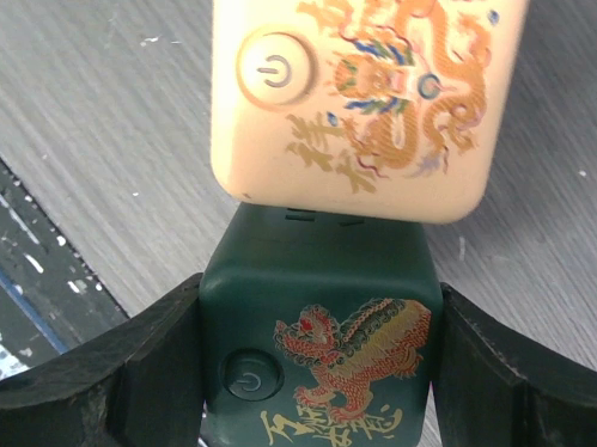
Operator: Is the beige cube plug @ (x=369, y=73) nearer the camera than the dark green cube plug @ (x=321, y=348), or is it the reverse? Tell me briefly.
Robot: Going with the beige cube plug.
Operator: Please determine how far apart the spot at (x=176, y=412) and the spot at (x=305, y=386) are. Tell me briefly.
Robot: 3.0 centimeters
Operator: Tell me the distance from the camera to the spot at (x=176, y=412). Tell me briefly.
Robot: Depth: 11.4 centimeters.
